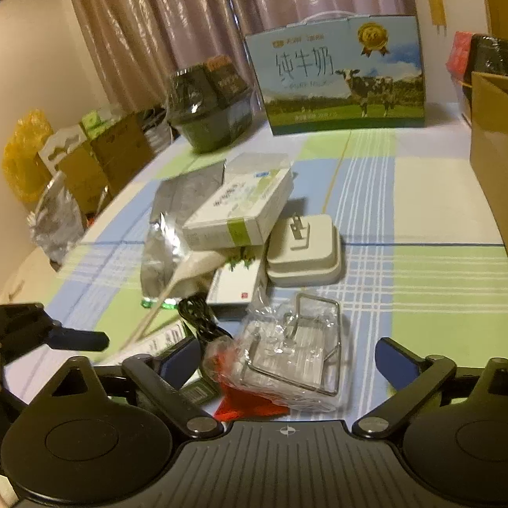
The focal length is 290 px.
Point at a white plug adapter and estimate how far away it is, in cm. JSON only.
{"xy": [304, 254], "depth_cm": 23.2}
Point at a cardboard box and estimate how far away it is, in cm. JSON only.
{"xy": [241, 214], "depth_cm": 22.3}
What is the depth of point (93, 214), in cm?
102.7
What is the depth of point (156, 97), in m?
1.38
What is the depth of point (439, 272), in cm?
21.8
